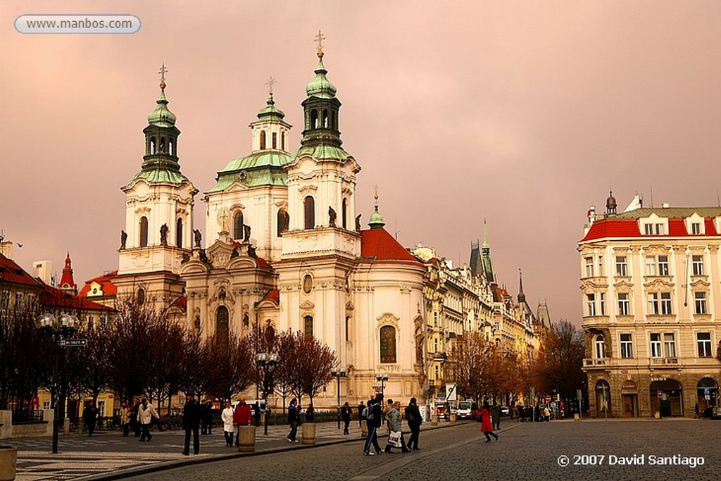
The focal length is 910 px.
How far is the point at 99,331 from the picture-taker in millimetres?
63406

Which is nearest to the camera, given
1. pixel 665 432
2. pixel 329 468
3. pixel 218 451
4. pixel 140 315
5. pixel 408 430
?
pixel 329 468

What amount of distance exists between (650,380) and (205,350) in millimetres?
36060

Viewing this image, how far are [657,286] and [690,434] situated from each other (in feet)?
124

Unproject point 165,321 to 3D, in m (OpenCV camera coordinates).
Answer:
(-15.32, 6.35, 71.12)

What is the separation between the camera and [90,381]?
59000 millimetres

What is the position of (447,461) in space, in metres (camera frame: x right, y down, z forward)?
(2.48, 6.30, 25.88)

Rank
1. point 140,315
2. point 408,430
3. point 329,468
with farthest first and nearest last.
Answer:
point 140,315, point 408,430, point 329,468

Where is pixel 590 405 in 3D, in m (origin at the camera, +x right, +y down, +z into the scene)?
(19.40, 13.96, 76.56)

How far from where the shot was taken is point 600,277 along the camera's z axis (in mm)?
76375

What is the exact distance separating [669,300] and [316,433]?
38719 millimetres

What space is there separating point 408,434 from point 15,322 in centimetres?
2331

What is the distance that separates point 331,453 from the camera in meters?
31.3

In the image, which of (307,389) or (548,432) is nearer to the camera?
(548,432)

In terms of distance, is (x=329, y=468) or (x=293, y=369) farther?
(x=293, y=369)

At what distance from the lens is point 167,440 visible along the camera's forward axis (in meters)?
40.3

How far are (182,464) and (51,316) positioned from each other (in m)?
8.64

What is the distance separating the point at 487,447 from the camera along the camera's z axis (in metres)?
33.4

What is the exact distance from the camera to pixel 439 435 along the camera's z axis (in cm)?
4672

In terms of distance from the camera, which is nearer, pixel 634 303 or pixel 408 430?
pixel 408 430

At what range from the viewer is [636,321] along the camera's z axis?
247 ft

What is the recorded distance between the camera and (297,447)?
3500cm

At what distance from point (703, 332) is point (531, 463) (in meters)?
55.9
